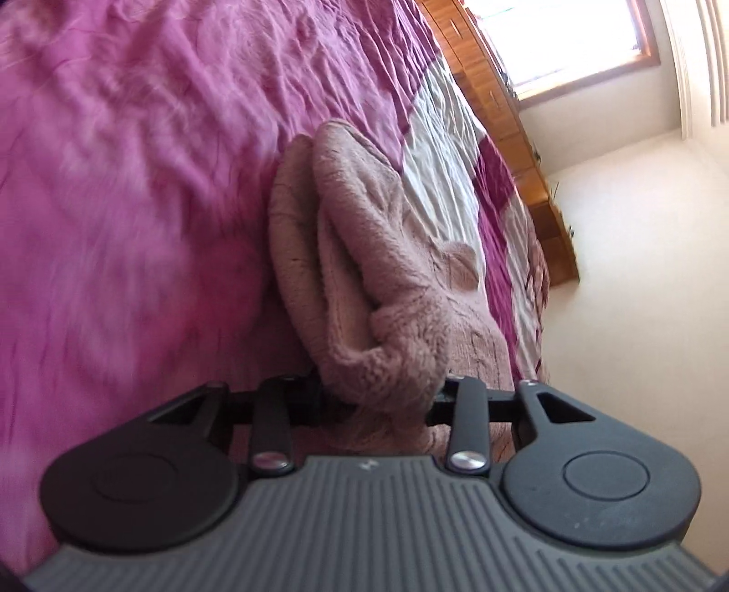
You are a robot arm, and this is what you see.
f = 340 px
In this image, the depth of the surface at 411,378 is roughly 0.097 meters.
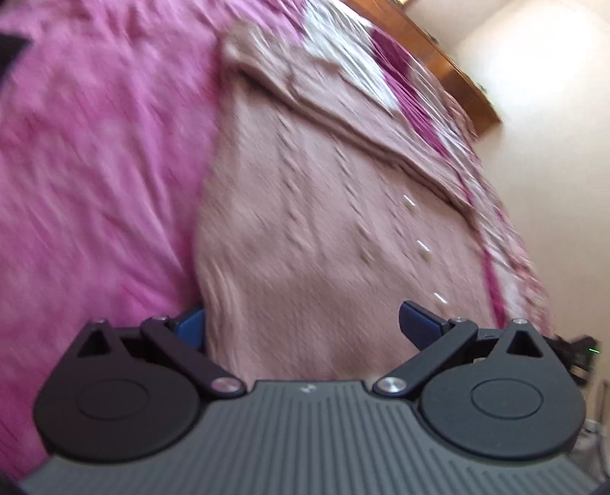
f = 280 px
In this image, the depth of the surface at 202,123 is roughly 0.199 meters.
